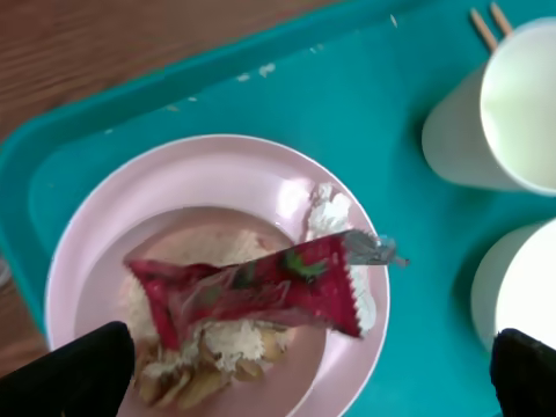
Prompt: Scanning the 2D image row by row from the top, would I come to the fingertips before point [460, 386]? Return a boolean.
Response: true

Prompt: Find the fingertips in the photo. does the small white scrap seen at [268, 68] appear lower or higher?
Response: higher

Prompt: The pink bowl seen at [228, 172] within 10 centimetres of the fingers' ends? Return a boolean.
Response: false

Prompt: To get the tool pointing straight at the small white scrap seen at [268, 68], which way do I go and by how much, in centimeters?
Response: left: 2.8, up: 4.8

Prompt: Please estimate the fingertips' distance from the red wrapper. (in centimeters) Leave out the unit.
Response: 2.9

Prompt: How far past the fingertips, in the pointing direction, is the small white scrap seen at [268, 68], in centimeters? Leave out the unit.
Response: 17.6

